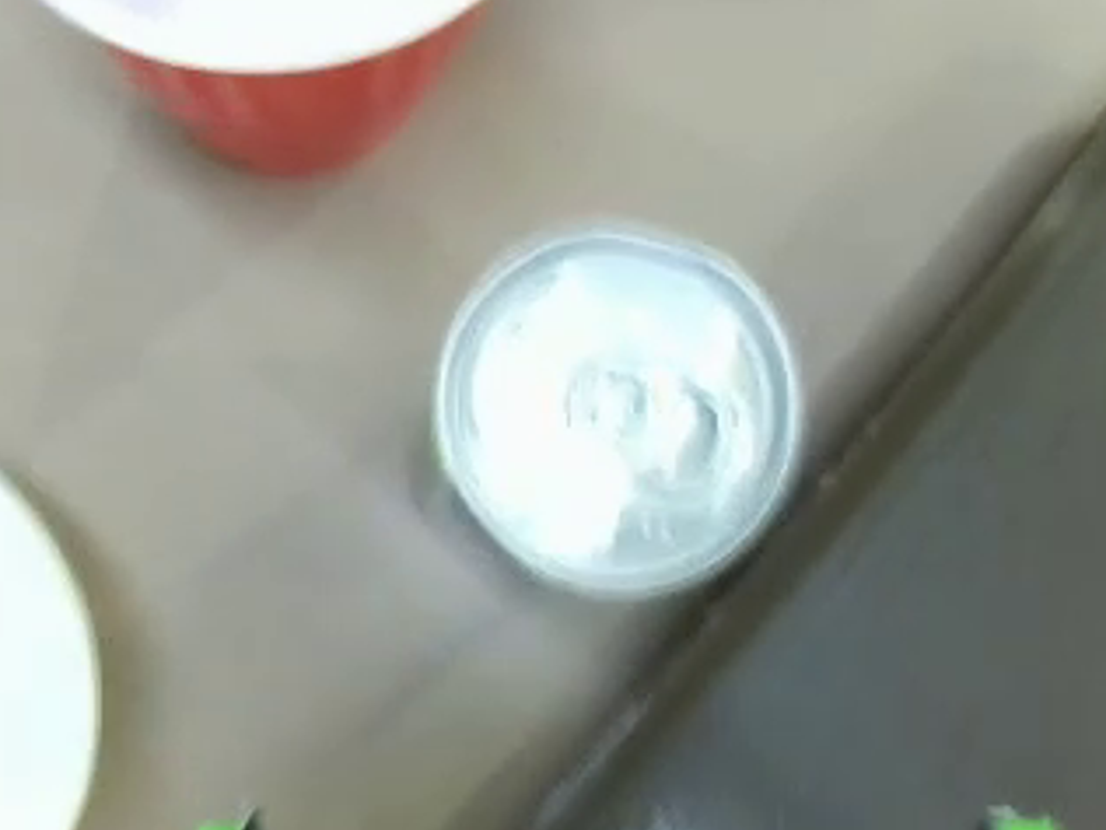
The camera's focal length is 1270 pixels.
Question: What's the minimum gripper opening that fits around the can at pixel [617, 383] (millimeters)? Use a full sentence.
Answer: To fit around the can at pixel [617, 383], the fingers should spread 51 millimeters.

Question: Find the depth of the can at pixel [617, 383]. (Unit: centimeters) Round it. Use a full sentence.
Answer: The can at pixel [617, 383] sits 17 centimeters from the camera.

